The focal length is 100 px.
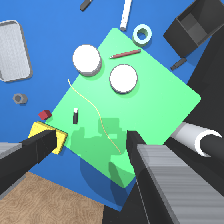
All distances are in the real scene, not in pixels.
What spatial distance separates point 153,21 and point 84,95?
1.034 ft

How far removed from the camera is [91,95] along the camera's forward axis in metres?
0.347

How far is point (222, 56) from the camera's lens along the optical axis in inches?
24.31

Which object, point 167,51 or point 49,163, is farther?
point 49,163

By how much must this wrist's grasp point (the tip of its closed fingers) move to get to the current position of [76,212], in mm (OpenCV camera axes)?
(-155, 474, 392)

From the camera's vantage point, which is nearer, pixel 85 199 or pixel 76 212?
pixel 76 212

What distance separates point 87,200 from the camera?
610 mm

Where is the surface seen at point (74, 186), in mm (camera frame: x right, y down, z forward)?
(-135, 273, 381)

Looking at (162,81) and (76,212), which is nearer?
(162,81)

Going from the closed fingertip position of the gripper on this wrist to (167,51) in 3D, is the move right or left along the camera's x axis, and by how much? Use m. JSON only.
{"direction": "right", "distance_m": 0.201}

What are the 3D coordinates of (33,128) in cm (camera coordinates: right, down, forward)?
(-25.3, 5.4, 33.6)

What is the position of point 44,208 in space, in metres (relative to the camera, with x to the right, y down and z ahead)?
(-0.316, 0.450, 0.486)

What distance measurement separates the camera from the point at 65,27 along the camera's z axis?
0.331 m

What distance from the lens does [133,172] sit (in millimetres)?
369

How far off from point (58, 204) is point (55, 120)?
1.562ft

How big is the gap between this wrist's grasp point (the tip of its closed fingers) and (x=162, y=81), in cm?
30.9

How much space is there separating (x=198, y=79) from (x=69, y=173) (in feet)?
3.134

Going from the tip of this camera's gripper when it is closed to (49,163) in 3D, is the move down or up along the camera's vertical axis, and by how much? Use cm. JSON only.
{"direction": "down", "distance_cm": 15.1}

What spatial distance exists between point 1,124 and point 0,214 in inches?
14.24

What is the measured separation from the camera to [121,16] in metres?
0.325

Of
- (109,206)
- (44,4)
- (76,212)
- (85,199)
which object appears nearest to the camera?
(44,4)

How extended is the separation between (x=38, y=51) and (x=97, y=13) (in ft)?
0.727

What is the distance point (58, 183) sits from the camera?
382 millimetres

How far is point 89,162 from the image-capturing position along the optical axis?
1.213ft

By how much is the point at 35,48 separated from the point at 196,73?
0.997 meters

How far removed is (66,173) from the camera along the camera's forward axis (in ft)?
1.238

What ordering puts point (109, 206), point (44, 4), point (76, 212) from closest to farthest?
point (44, 4)
point (109, 206)
point (76, 212)
